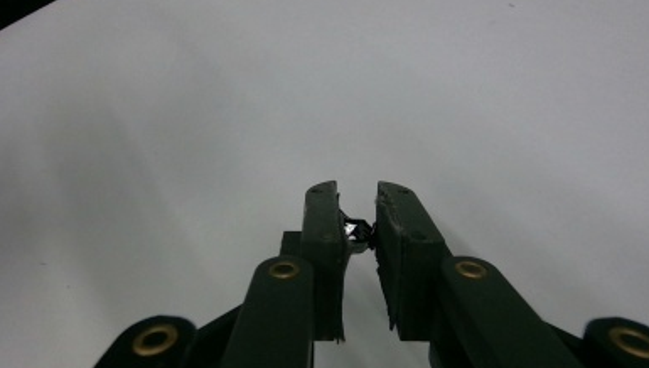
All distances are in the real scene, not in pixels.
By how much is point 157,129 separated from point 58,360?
0.357 feet

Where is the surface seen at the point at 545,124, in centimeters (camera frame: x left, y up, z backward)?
(-8.9, 2.4, -14.6)

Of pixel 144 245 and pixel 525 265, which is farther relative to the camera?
pixel 144 245

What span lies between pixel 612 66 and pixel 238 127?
16.6 centimetres

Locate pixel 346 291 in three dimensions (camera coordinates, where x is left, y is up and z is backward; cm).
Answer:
(-0.8, -3.8, -13.0)

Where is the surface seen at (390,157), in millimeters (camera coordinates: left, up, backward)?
(-27, 11, -153)

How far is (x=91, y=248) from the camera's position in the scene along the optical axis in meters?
0.160

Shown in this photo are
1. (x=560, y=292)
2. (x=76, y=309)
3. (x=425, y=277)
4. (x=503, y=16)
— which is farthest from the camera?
(x=503, y=16)

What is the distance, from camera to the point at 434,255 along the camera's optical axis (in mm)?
74

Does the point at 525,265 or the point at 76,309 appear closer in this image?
the point at 525,265

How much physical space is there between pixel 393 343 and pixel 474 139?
0.086 meters

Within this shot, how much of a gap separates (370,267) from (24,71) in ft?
0.846

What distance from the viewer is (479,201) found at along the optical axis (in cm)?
13.6

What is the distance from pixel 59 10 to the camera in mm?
266

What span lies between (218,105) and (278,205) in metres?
0.070

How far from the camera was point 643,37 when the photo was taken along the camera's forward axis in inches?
6.19

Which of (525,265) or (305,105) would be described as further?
(305,105)

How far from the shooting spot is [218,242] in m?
0.149

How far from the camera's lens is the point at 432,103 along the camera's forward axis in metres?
0.162

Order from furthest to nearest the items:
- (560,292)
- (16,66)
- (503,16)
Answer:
(16,66)
(503,16)
(560,292)

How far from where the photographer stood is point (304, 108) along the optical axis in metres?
0.175

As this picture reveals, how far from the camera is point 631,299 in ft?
0.365

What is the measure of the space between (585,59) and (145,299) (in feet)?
0.686
